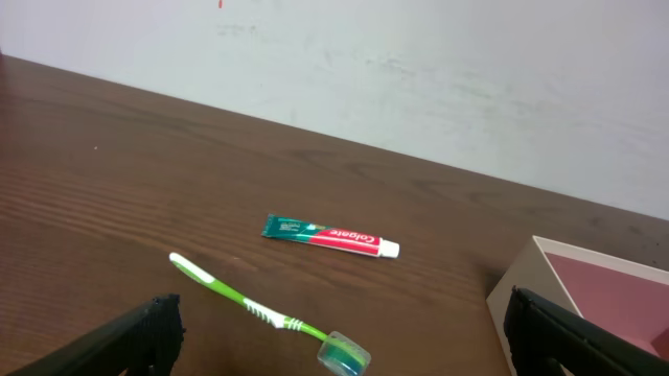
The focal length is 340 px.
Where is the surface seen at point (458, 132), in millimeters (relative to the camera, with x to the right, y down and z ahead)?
(216, -101, 604)

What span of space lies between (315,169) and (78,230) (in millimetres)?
291

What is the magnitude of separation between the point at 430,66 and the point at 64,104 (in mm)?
557

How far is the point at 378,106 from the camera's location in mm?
587

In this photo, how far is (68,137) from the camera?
42.3 centimetres

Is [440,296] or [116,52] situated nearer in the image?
[440,296]

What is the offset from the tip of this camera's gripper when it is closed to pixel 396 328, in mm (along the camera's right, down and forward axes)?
(54, 92, 208)

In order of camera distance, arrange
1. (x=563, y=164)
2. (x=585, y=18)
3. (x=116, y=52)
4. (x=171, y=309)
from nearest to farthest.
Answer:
1. (x=171, y=309)
2. (x=585, y=18)
3. (x=116, y=52)
4. (x=563, y=164)

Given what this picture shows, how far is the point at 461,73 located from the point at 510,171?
218mm

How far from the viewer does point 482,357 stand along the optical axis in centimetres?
29.8

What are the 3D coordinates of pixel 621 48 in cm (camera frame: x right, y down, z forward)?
(43.9, -21.7, 51.8)

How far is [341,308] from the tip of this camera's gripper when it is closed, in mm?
224

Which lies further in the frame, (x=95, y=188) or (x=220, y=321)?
(x=95, y=188)

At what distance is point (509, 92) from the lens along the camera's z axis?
1.843 feet

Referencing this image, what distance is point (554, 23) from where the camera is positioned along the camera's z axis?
1.658 feet

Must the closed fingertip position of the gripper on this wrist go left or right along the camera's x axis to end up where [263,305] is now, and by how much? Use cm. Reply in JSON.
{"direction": "left", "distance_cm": 6.2}

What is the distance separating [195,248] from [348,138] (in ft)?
1.207

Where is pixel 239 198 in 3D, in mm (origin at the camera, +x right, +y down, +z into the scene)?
(-116, 12, 404)

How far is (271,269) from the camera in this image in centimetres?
32.4

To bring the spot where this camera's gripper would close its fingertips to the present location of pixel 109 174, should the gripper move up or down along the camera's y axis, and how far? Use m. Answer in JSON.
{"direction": "up", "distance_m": 0.049}

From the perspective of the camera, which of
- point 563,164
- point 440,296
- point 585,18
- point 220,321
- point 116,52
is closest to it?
point 220,321

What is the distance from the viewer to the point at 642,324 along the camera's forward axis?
1.164 feet

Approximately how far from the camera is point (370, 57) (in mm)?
546

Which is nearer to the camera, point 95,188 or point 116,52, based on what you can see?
point 95,188

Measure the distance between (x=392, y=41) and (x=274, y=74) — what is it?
0.657 feet

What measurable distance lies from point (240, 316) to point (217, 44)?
1.484 ft

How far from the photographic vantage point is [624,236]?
570 millimetres
